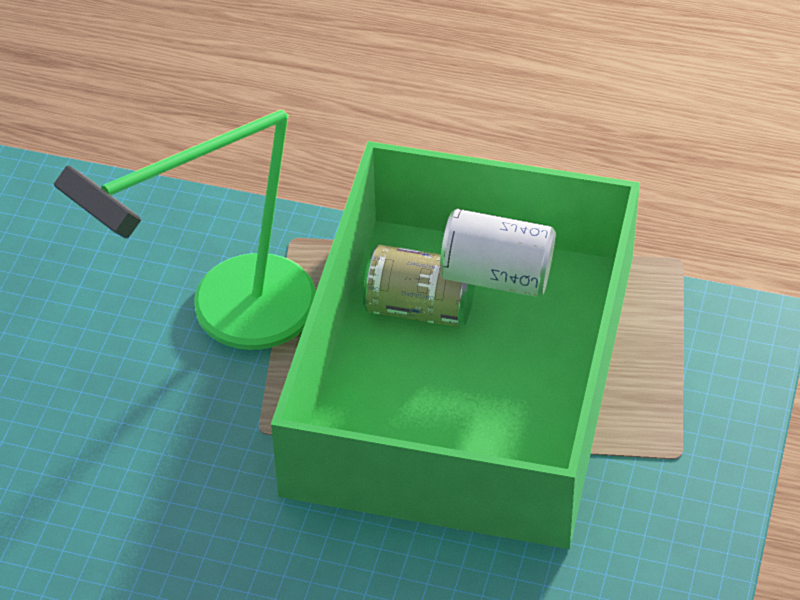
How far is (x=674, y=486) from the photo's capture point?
2203mm

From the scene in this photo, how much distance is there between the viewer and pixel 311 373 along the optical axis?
2.23 metres

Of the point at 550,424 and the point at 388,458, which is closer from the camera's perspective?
the point at 388,458

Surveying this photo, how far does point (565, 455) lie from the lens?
7.300 ft

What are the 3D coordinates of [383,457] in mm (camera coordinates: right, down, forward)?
(-16, 153, 2108)

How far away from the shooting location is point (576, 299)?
7.757 feet

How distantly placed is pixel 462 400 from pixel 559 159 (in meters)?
1.51

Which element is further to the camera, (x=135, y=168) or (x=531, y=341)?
(x=135, y=168)

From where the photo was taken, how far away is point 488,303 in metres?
2.36

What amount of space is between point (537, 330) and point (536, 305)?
0.117 ft

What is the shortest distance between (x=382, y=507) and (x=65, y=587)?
32.3 centimetres

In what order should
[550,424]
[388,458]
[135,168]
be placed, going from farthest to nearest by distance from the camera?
[135,168]
[550,424]
[388,458]

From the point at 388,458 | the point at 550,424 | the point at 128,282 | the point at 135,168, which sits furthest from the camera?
the point at 135,168

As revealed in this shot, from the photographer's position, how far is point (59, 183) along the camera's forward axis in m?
2.07

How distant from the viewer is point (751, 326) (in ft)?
7.68

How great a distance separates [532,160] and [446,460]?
5.576 feet

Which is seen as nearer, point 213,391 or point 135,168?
point 213,391

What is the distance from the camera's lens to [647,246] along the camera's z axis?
11.795 ft

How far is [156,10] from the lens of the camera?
400.4 centimetres

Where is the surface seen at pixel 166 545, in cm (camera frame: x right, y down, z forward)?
(-23.3, 24.5, 216.6)

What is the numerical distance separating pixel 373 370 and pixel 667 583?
396mm

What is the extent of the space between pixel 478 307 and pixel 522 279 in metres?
0.14

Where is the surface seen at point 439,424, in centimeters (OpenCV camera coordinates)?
(4.1, 13.0, 225.4)
